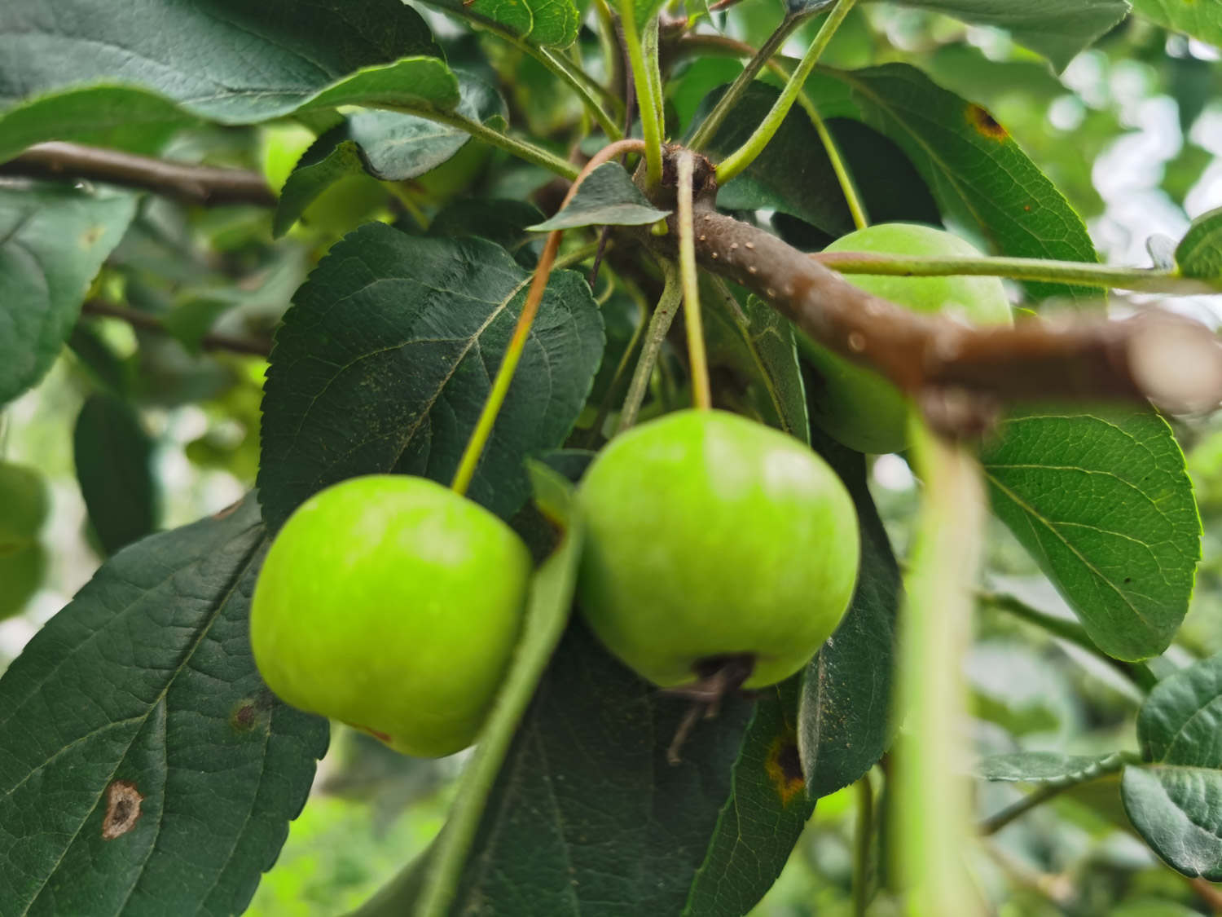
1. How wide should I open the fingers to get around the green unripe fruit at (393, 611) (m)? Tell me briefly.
I'd estimate 0.027 metres.
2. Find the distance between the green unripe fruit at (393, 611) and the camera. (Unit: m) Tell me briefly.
Maybe 0.151 metres.
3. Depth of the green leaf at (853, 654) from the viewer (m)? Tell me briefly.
The green leaf at (853, 654) sits about 0.200 metres away.
